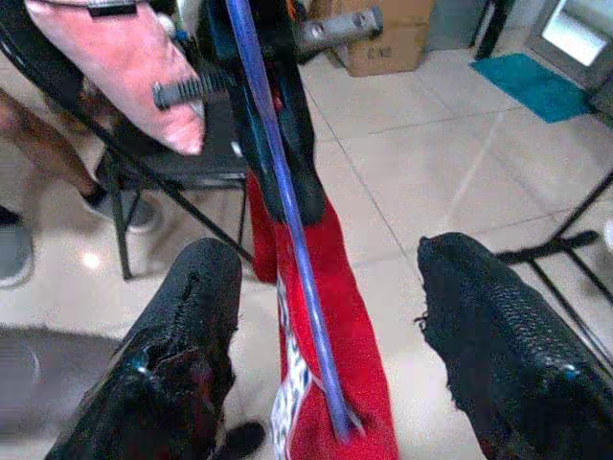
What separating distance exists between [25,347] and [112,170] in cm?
52.7

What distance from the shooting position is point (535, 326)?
6.3 centimetres

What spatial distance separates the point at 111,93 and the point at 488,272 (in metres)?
0.784

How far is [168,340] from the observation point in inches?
2.48

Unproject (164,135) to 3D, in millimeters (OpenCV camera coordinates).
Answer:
(-296, -184, 799)

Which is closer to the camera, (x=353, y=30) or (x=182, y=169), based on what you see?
(x=353, y=30)

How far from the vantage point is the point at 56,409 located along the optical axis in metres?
0.312

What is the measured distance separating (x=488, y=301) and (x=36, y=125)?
1.136 metres

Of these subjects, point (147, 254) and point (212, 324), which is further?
point (147, 254)

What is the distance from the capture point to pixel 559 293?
3.267 ft

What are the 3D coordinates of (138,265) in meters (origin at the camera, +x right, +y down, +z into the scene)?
(-0.464, 0.112, 1.060)

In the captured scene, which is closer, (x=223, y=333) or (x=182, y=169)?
(x=223, y=333)

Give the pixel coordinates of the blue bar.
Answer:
(290, 201)

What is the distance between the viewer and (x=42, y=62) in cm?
63.1

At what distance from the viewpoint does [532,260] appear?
105.0cm

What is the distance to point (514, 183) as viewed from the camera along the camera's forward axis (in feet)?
4.179

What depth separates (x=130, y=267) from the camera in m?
1.054

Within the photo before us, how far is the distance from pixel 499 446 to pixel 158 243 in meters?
1.142
